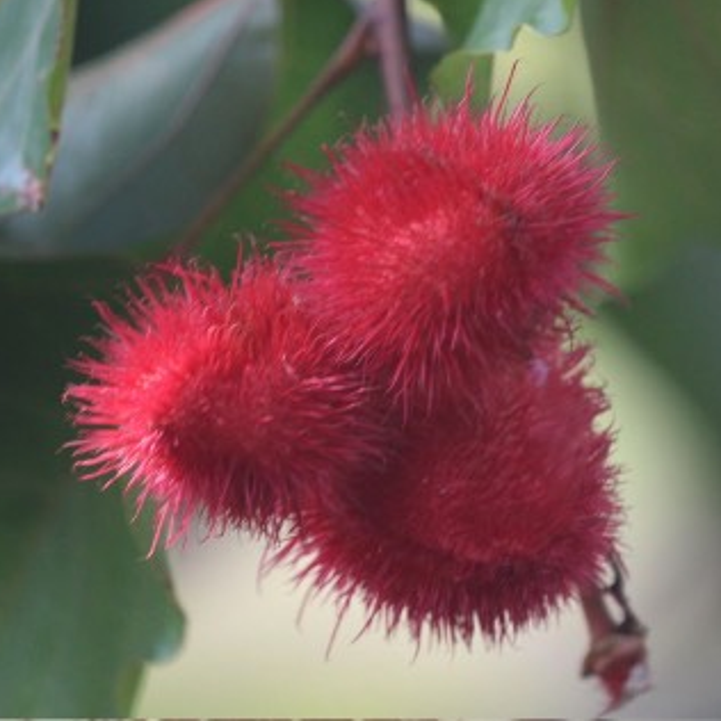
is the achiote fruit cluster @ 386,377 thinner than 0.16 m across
yes
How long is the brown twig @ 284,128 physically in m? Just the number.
0.045
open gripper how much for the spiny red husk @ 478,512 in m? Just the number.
0.040
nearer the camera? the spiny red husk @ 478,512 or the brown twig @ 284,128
spiny red husk
